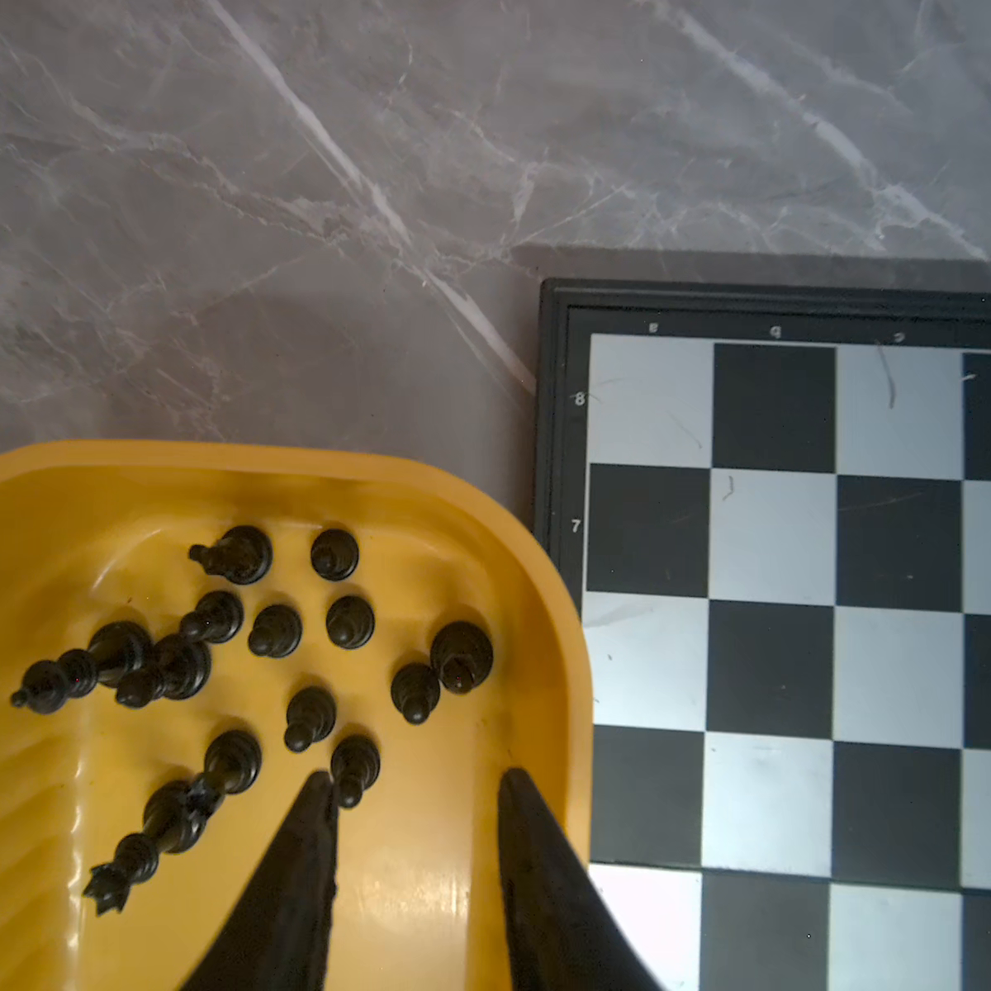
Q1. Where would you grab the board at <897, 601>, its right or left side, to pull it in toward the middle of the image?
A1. left

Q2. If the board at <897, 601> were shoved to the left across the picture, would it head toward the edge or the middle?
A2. the middle

